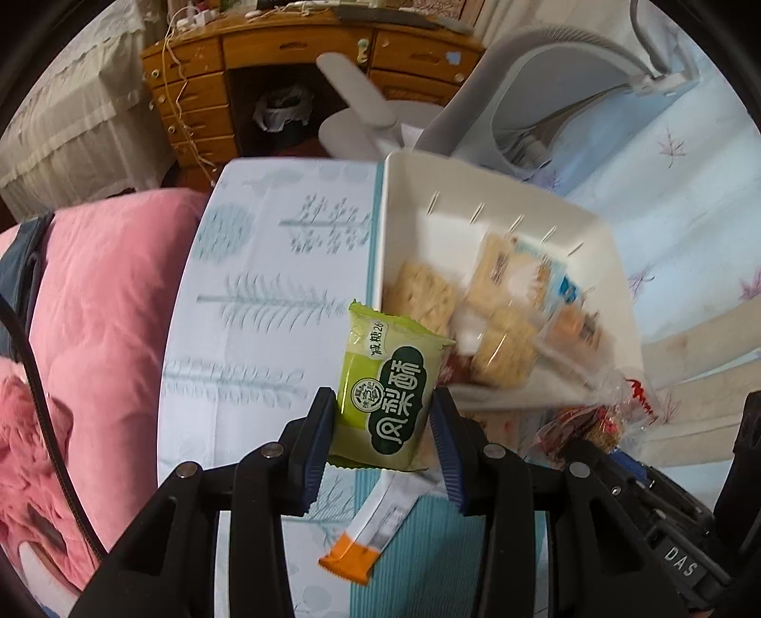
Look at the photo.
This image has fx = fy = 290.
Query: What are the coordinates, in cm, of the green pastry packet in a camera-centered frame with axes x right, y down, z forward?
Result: (0.4, 2.7, 11.3)
